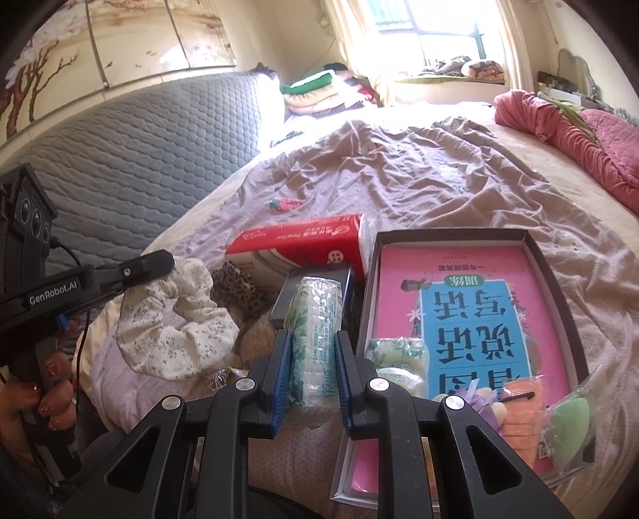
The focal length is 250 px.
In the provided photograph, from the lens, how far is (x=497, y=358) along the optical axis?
175 millimetres

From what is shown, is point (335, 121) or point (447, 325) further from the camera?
point (335, 121)

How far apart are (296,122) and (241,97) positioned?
430 millimetres

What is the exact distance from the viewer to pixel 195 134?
80.6cm

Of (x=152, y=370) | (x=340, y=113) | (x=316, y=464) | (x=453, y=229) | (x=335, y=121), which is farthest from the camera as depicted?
(x=340, y=113)

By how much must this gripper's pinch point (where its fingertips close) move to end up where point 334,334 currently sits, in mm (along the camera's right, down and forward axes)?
(8, -7, -14)

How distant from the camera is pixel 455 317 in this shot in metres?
0.22

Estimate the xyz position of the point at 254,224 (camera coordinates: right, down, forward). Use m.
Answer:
(-0.131, -0.106, 0.519)

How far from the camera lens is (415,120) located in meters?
0.85

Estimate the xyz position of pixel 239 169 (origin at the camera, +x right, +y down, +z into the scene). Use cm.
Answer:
(-35.3, -48.4, 104.3)

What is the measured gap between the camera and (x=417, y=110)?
1109 mm

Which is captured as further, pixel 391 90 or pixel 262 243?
pixel 391 90

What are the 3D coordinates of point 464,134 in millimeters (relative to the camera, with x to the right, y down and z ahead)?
(439, -410, 542)

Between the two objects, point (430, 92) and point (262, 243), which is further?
point (430, 92)

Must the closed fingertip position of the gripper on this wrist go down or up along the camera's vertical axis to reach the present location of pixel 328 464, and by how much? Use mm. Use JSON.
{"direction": "down", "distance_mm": 123}

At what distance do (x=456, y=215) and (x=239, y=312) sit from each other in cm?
34.1

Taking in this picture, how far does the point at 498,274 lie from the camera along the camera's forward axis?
9.42 inches

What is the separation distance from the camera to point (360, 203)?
18.27 inches

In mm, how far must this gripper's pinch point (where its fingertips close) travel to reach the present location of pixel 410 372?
99

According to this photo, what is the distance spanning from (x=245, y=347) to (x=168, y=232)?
58.7 cm

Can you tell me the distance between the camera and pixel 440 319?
22.7 cm

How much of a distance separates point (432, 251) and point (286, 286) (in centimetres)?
19.3

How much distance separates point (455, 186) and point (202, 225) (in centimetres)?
59.1

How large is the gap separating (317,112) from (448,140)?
1.34m

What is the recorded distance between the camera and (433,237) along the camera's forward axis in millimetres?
295

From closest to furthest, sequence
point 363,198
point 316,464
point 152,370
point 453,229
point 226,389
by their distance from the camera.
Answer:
1. point 226,389
2. point 152,370
3. point 316,464
4. point 453,229
5. point 363,198

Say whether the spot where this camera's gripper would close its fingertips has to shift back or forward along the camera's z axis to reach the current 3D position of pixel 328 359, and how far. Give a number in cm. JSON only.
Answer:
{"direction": "back", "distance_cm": 2.2}
